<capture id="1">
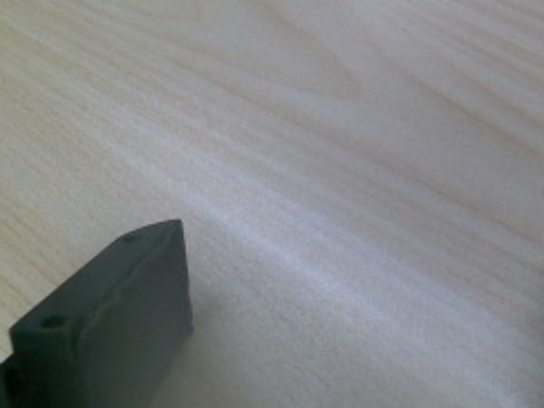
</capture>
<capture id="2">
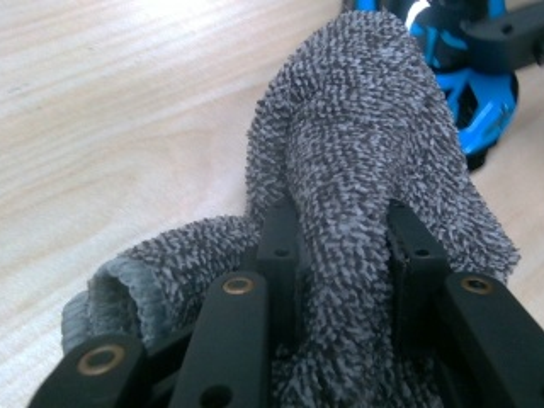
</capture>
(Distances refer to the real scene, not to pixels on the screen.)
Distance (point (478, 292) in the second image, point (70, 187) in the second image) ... 12.1 cm
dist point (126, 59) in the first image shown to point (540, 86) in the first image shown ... 11.6 cm
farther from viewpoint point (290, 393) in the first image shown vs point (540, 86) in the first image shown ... point (540, 86) in the first image shown
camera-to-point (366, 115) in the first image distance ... 12.6 cm
